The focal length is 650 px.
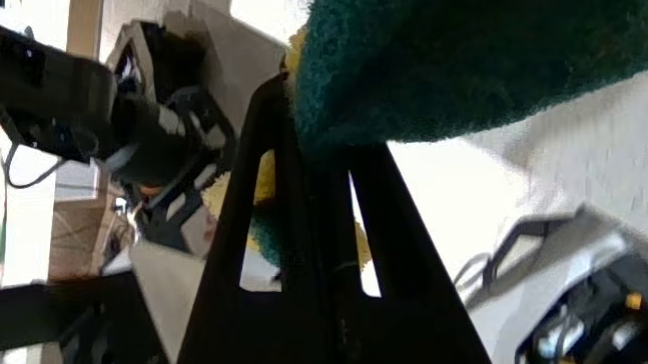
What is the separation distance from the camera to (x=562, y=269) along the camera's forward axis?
1.059 metres

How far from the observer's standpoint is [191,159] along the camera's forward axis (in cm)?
65.3

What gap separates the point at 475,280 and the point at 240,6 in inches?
31.43

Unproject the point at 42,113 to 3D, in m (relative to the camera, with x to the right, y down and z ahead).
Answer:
(-0.239, -0.057, 0.517)

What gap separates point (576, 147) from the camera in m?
0.324

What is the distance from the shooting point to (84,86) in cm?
54.3

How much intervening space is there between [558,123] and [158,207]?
44.8cm

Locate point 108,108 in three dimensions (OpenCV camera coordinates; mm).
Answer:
(-200, -68, 573)

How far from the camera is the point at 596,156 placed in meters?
0.317

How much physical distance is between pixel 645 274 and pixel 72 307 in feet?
2.826

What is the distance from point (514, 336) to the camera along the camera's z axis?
1.136m

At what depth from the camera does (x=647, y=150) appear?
0.979 ft

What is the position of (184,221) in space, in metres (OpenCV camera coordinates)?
(-0.147, 0.041, 0.662)

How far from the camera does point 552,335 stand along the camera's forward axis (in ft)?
3.590

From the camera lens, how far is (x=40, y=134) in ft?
1.737
